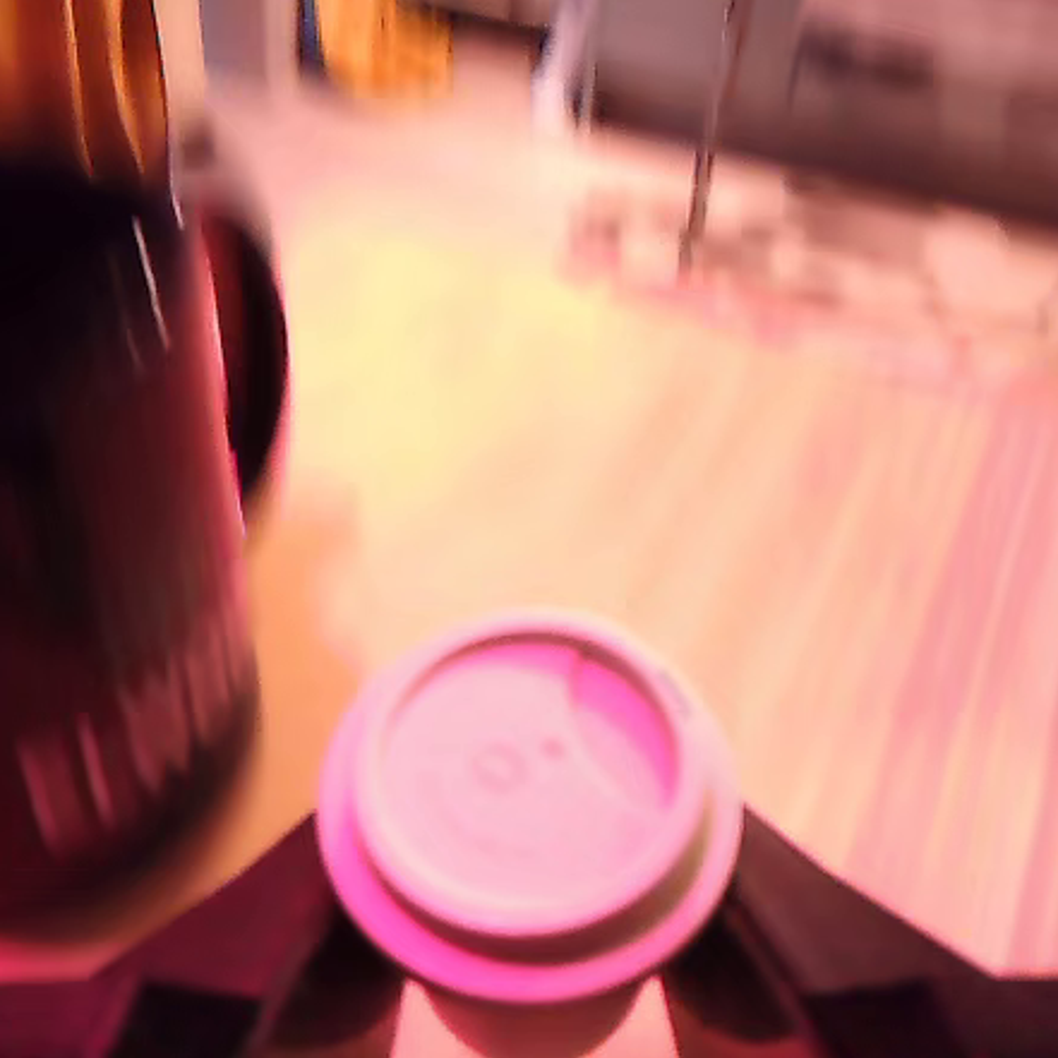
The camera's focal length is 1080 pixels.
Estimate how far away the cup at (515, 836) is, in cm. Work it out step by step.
Actual size ≈ 3.2 cm
Opposite edges: (386, 953), (682, 687)
Size in pixels = √((682 − 386)² + (953 − 687)²) = 398 px
Distance = focal length × actual size / size in pixels = 1080 × 3.2 / 398 = 8.7 cm
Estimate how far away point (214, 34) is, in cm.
241.1
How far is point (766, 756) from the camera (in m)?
0.203
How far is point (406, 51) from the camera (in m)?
2.640
